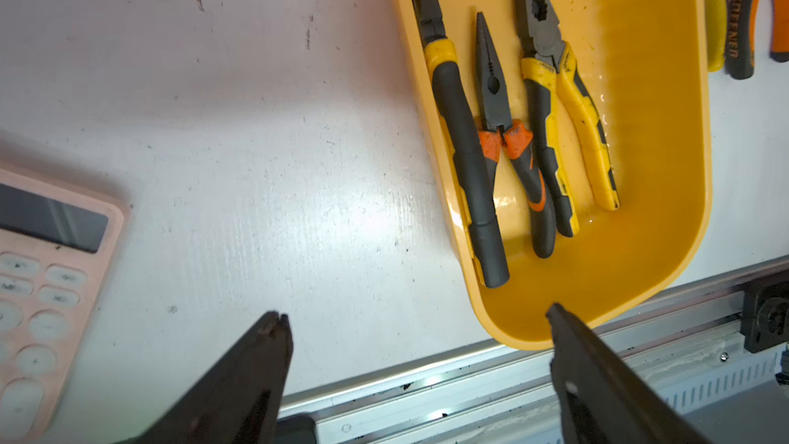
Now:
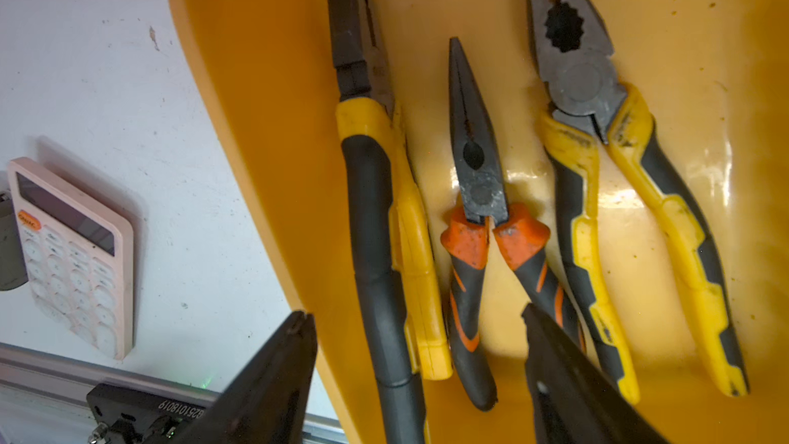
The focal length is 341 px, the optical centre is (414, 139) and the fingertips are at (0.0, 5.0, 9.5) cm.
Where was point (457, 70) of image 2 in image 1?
[482, 31]
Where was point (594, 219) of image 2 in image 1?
[555, 116]
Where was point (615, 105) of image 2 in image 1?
[561, 50]
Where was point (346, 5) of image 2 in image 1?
out of view
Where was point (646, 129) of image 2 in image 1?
[574, 62]
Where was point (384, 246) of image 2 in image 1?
[470, 132]
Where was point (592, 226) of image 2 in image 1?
[554, 120]
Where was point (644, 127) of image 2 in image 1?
[574, 61]
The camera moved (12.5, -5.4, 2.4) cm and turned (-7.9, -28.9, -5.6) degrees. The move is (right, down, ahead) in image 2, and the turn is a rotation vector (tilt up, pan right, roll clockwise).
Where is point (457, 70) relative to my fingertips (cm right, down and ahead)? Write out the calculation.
Match in image 1: (482, 31)
Lens distortion: small
Corrected for the turn = (482, 31) rotated by (7.9, 28.9, 5.6) degrees = (735, -47)
Disparity in x = 735 - 457 = 278 px
Pixels from centre = 735 - 414 = 321 px
Depth = (focal length · move right - pixels from centre · move ahead) / disparity = (341 · 12.5 - 321 · 2.4) / 278 = (4262.5 - 770.4) / 278 = 3492.1 / 278 = 12.6 cm
Right of the camera = (x - centre x) · depth / focal length = (457 - 414) · 12.6 / 341 = 1.6 cm
Down from the camera = (y - centre y) · depth / focal length = (70 - 139) · 12.6 / 341 = -2.5 cm
Offset = (right, down, depth) - fingertips = (1.6, -2.5, 12.6) - (0.0, 5.0, 9.5) = (1.6, -7.5, 3.1) cm
If I closed now, would that point be between the fingertips? no
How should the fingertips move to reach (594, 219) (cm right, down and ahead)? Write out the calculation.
Match in image 1: (555, 116)
Lens distortion: small
Corrected for the turn = (555, 116) rotated by (7.9, 28.9, 5.6) degrees = (854, 76)
Disparity in x = 854 - 594 = 260 px
Pixels from centre = 854 - 414 = 440 px
Depth = (focal length · move right - pixels from centre · move ahead) / disparity = (341 · 12.5 - 440 · 2.4) / 260 = (4262.5 - 1056) / 260 = 3206.5 / 260 = 12.3 cm
Right of the camera ≈ 6.5 cm
Down from the camera ≈ 2.7 cm
Offset = (right, down, depth) - fingertips = (6.5, 2.7, 12.3) - (0.0, 5.0, 9.5) = (6.5, -2.3, 2.8) cm
If I closed now, would that point be between the fingertips? no
